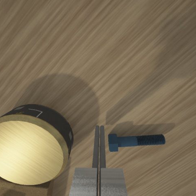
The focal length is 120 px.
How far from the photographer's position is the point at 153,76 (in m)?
0.130

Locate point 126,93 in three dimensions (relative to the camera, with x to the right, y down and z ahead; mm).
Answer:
(33, -5, 136)

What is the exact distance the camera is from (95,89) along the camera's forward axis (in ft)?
0.442

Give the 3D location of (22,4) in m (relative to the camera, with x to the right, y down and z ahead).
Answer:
(-0.067, -0.084, 0.111)

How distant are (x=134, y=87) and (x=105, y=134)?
0.225 ft

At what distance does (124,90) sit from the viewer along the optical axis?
0.442 ft

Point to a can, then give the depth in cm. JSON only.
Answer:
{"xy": [28, 144], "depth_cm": 11.6}

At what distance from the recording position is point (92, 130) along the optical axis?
0.151m

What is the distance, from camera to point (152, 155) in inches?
6.40

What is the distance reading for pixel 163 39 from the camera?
11.9cm

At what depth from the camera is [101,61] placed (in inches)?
4.94

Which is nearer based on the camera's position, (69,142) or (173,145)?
(69,142)

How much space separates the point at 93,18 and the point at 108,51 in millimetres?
32

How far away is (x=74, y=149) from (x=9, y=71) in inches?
4.63

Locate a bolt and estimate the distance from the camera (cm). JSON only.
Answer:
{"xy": [134, 140], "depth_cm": 13.9}

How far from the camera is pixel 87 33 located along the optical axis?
0.118m

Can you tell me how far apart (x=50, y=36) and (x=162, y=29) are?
0.109 m
